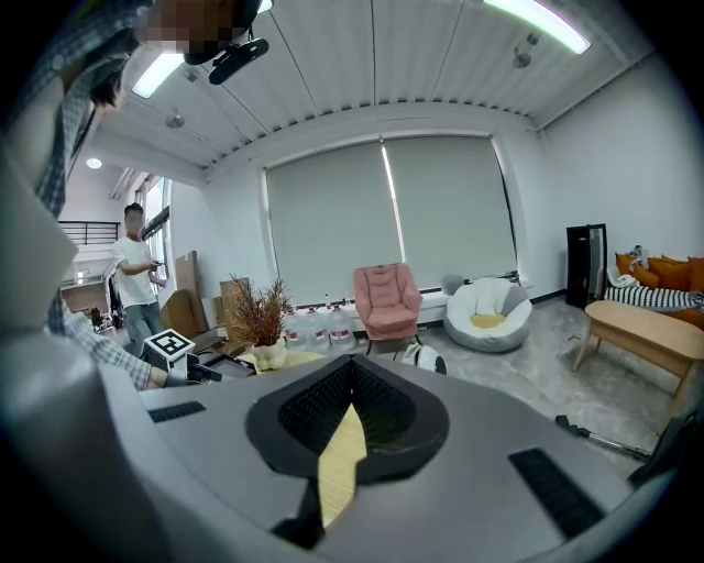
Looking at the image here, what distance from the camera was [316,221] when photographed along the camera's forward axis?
2.158m

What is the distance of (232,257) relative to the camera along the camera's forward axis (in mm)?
2194

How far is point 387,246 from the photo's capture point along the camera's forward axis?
2076 millimetres

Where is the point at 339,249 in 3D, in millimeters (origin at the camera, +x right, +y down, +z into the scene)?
(-180, -347, 2154)

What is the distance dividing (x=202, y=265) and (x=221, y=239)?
665 mm

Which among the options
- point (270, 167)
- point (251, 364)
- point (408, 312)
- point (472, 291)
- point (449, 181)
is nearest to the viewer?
point (251, 364)

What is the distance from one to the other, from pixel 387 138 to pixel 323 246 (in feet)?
5.811

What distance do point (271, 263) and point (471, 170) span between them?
311.3cm

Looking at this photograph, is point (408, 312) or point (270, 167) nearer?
point (408, 312)

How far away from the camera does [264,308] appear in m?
0.401

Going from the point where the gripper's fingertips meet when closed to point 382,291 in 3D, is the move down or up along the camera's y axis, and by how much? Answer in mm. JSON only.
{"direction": "down", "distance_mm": 133}

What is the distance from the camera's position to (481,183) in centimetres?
179.9

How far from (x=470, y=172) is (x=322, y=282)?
8.461 ft

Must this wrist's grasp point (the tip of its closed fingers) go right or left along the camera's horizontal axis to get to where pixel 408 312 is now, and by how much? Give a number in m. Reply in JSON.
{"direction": "right", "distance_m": 0.510}

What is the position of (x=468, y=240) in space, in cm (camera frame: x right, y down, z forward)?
(152.1, -46.7, 192.4)

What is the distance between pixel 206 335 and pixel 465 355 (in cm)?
344.6

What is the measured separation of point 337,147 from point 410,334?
2525 mm

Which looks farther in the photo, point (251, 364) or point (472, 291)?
point (472, 291)

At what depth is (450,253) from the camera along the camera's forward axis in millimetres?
1979

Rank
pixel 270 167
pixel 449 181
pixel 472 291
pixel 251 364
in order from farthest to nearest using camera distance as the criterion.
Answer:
pixel 270 167, pixel 449 181, pixel 472 291, pixel 251 364

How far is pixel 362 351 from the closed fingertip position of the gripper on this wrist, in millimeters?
1785

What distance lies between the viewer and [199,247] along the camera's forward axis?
2265mm

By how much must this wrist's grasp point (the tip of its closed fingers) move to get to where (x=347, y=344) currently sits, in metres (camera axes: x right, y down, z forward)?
(-0.062, 0.737, 1.704)

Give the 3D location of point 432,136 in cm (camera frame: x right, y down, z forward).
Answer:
(113.0, -196.8, 181.5)

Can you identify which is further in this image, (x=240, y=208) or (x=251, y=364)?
(x=240, y=208)

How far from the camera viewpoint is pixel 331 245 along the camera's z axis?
2163 mm

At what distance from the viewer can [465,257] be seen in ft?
6.409
